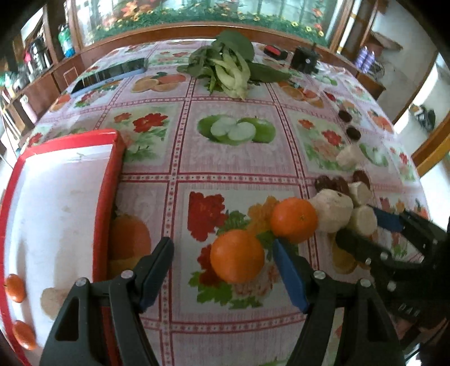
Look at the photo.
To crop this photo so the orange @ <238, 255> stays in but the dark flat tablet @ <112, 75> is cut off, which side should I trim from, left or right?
Left.
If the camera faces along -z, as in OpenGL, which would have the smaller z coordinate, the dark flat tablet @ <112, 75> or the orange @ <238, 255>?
The dark flat tablet.
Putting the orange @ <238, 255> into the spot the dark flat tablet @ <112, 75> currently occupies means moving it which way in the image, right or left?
Left.
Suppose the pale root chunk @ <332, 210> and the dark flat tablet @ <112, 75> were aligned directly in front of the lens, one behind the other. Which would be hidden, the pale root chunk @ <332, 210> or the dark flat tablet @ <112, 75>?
The dark flat tablet.
